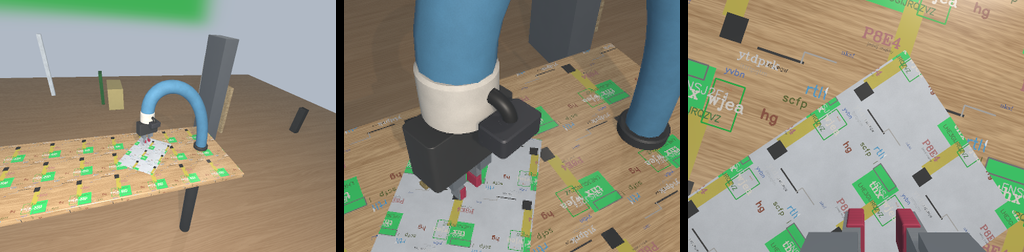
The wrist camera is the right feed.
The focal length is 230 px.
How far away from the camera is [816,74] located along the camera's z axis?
23.0 centimetres

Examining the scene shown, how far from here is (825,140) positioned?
23.0cm

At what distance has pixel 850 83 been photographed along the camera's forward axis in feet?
0.757

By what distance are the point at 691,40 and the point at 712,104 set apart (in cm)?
6.7

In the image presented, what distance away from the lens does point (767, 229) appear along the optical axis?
228mm

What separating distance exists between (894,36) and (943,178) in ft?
0.501

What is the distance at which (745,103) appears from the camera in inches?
9.01

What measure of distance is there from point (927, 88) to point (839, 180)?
0.423 ft

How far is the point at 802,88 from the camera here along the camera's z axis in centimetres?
23.0

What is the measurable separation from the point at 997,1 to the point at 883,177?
21.5 cm

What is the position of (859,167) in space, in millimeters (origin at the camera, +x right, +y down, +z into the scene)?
(4, 41, 230)

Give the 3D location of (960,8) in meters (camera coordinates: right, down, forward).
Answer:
(0.107, -0.120, 0.233)

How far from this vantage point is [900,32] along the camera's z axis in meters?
0.232

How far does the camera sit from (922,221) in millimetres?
230

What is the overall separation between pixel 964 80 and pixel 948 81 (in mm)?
17

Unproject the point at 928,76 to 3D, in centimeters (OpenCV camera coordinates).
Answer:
(7.4, -5.0, 23.2)

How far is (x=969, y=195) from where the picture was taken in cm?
23.1
